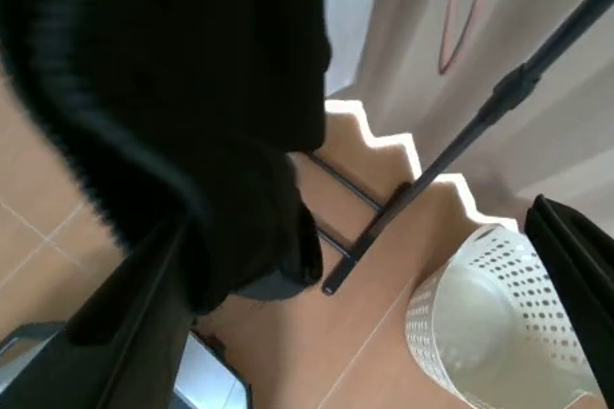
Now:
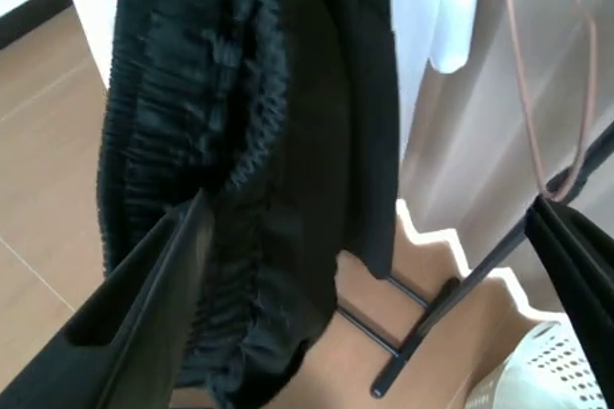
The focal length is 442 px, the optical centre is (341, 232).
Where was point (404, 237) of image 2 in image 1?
[360, 140]
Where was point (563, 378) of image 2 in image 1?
[500, 277]
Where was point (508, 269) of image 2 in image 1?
[460, 175]
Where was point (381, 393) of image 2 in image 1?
[332, 291]
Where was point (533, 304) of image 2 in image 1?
[480, 208]
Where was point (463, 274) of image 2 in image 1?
[415, 177]
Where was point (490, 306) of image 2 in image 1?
[440, 211]
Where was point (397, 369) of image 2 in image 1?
[348, 269]
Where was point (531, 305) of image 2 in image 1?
[478, 210]
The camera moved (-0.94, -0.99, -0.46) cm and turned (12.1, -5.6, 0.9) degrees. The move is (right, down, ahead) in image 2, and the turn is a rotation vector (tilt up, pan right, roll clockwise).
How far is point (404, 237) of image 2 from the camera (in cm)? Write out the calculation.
Same point in image 1: (360, 140)
Lens distortion: small
With the camera's turn undone = (360, 140) rotated by (-12.1, 5.6, -0.9) degrees = (402, 234)
Disparity in y = 234 - 237 = -3 px, too small to triangulate
Depth ~ 137.3 cm
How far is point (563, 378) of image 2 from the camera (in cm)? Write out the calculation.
Same point in image 1: (500, 277)
Lens distortion: small
With the camera's turn undone = (500, 277) rotated by (-12.1, 5.6, -0.9) degrees = (561, 376)
Disparity in x = 561 - 563 = -2 px, too small to triangulate
Depth ~ 114.5 cm
